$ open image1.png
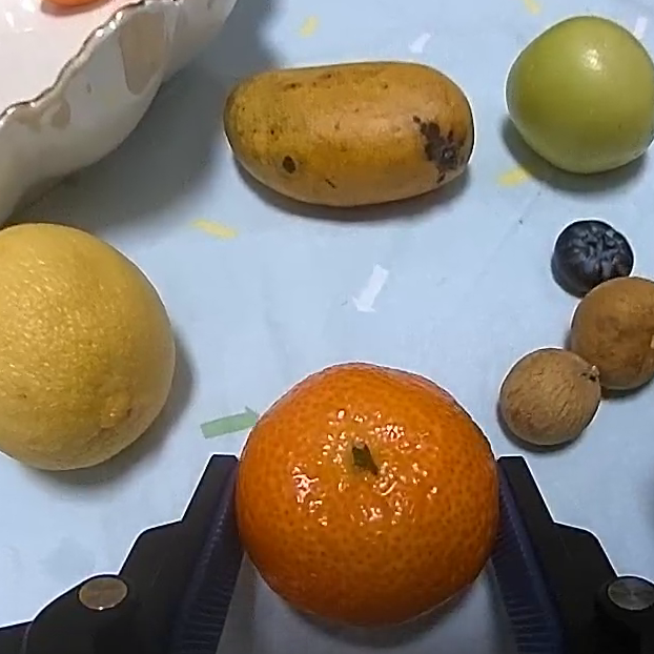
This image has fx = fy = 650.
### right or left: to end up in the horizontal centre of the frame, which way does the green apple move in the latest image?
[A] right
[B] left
[B]

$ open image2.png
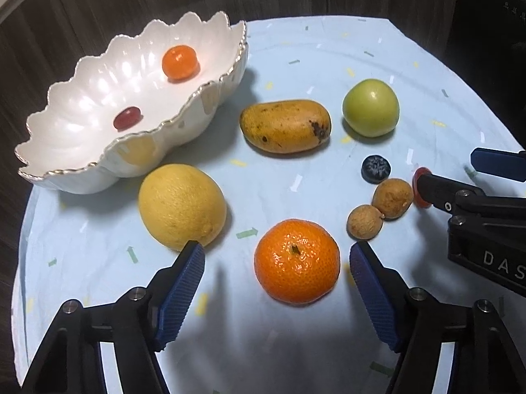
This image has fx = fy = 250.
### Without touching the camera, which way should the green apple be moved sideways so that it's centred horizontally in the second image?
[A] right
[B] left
[B]

